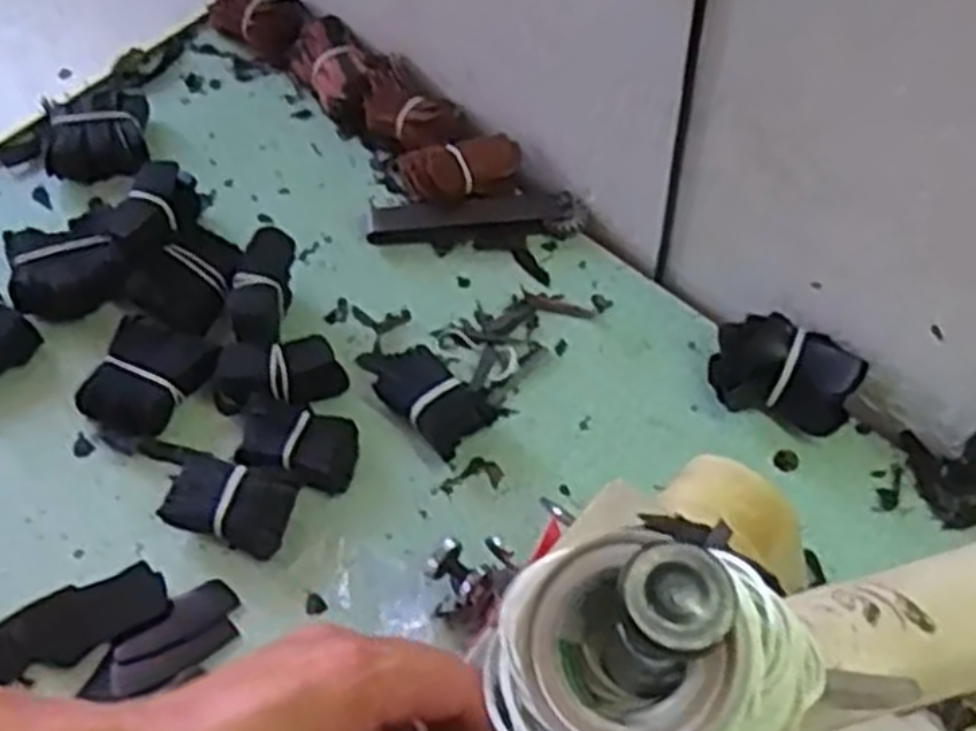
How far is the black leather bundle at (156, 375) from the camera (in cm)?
62.0
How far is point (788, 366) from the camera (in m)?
0.60
